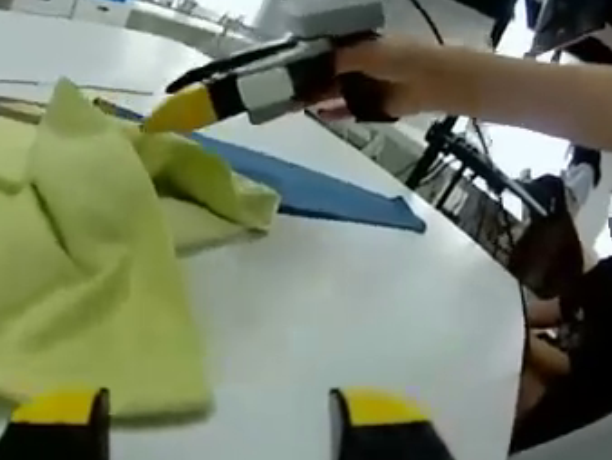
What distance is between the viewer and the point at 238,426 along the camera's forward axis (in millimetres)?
151

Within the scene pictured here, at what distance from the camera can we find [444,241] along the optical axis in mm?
570

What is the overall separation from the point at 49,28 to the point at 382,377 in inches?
33.87

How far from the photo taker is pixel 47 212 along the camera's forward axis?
0.575 feet

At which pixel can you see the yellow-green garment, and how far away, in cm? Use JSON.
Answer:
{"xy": [13, 259], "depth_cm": 14.7}

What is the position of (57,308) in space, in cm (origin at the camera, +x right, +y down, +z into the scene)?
(-11.0, 3.7, 14.3)

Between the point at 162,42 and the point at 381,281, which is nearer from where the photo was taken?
the point at 381,281

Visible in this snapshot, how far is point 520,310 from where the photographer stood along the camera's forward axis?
20.39 inches

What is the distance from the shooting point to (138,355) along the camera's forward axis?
151mm

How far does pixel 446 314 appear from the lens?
1.182 ft

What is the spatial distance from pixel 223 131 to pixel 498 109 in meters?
0.343

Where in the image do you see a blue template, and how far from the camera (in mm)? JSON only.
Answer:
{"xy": [339, 191], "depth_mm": 495}

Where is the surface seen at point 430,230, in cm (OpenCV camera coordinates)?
(19.6, 0.1, 57.7)

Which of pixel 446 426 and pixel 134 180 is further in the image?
pixel 446 426

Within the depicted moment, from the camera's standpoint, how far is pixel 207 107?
24.7 cm

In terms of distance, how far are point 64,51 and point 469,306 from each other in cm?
69.7

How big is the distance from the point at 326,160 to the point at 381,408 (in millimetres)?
528

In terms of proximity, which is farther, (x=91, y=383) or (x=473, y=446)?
(x=473, y=446)

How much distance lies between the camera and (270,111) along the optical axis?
26.2 cm
